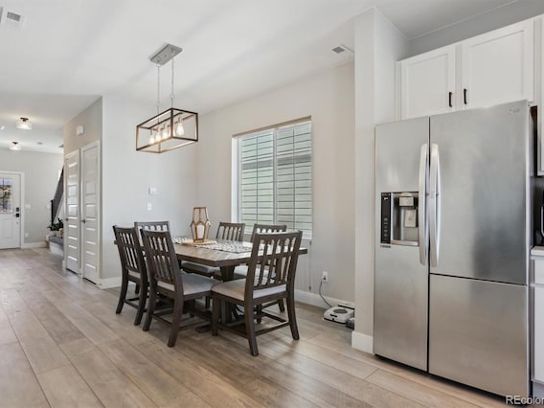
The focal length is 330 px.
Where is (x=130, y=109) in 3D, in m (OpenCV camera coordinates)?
(-2.13, -1.42, 4.91)

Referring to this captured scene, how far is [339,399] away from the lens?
197 cm

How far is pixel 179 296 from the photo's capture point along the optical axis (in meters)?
2.68

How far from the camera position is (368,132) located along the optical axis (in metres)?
2.67

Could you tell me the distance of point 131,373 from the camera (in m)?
2.23

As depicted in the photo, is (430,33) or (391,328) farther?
(430,33)

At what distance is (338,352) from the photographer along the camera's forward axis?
2591 mm

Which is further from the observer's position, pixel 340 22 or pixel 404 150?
pixel 340 22

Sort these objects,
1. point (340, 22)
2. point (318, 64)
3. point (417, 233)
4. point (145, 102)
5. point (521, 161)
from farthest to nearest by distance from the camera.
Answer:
point (145, 102) → point (318, 64) → point (340, 22) → point (417, 233) → point (521, 161)

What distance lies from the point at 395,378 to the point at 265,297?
1.06 meters

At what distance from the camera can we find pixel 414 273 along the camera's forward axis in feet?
7.57

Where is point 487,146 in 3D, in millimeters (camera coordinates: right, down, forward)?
(1318, -356, 2070)

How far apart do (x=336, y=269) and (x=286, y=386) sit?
5.70 ft

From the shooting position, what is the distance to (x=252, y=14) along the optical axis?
2.68 metres

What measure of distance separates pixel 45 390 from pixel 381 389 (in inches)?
82.5

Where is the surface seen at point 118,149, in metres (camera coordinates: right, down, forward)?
(-2.25, -0.79, 4.75)

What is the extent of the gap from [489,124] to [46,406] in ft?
10.2

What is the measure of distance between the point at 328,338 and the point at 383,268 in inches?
34.2

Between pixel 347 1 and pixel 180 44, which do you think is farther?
pixel 180 44

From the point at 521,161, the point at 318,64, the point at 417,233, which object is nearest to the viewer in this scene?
the point at 521,161

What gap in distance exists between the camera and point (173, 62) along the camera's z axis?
3.55 m

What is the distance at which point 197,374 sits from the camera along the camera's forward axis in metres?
2.22

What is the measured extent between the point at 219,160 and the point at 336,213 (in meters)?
2.37
